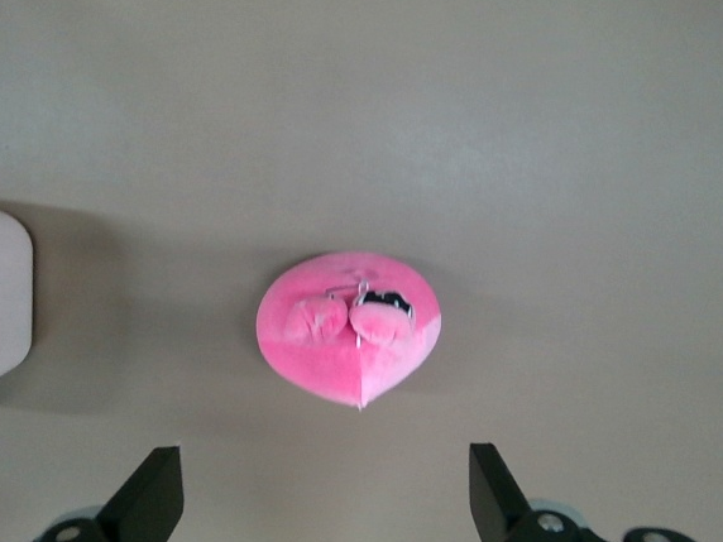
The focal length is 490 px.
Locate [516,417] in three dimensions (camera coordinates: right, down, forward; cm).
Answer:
(18.9, 17.9, 59.5)

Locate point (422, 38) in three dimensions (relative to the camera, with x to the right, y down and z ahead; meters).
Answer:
(0.067, -0.254, 0.534)

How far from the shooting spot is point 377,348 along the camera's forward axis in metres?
0.427

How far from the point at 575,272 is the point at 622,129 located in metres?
0.166

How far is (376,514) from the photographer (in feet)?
2.030

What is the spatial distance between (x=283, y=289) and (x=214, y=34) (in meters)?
0.299

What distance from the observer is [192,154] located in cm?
55.7

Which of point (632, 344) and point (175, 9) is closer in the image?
point (175, 9)

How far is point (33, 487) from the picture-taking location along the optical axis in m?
0.623

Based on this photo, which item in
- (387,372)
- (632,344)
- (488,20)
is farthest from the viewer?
(632,344)

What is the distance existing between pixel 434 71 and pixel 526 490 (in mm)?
517

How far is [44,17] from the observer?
0.537 metres

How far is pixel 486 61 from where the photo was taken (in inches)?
21.09

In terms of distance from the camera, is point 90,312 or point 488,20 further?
point 90,312

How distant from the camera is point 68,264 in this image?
578 mm

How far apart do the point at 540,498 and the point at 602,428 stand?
11.7 centimetres

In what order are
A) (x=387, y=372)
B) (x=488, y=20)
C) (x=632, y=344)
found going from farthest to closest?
(x=632, y=344) > (x=488, y=20) > (x=387, y=372)

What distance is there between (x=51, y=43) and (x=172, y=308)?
0.326 m

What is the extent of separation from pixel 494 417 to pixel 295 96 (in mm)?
445

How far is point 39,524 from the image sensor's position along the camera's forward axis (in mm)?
631

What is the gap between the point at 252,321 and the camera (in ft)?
1.916

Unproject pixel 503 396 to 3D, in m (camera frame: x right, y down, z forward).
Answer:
(0.172, 0.152, 0.591)

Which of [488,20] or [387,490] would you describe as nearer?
[488,20]
